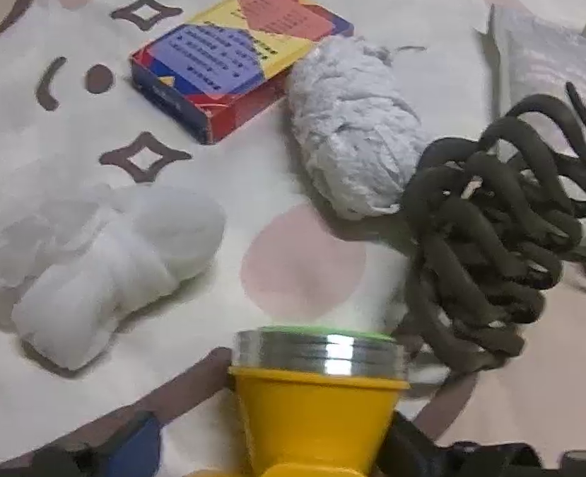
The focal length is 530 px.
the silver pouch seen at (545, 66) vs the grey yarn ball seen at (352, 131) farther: the silver pouch
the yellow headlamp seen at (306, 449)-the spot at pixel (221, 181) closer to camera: the yellow headlamp seen at (306, 449)
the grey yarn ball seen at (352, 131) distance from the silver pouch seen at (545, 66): 125 mm
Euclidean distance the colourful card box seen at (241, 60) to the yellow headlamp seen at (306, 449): 170 mm
